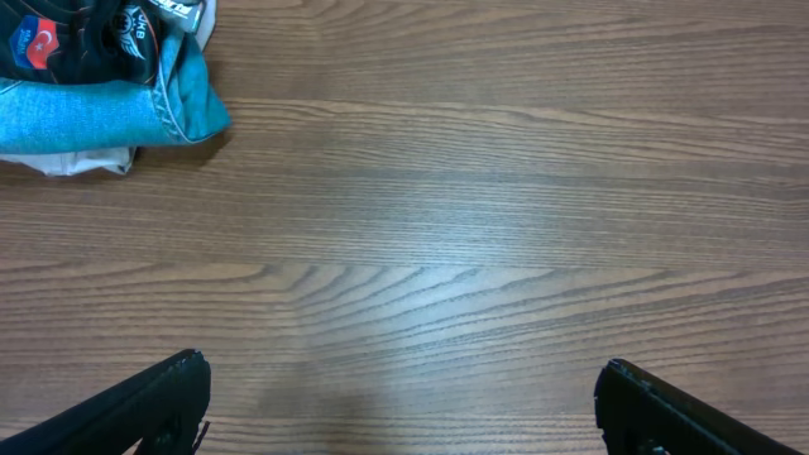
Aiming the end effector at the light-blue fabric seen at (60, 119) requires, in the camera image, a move up.
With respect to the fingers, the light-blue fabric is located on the left.
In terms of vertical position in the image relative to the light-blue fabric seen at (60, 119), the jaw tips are further down.
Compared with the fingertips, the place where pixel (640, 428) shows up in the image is lower.
